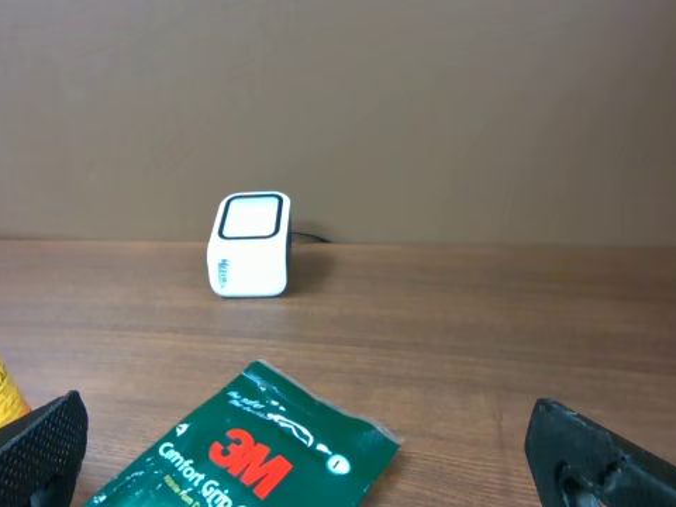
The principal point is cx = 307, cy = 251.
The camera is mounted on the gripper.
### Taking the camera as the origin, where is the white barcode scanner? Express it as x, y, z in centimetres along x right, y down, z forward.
(-6.5, -2.1, 52.4)

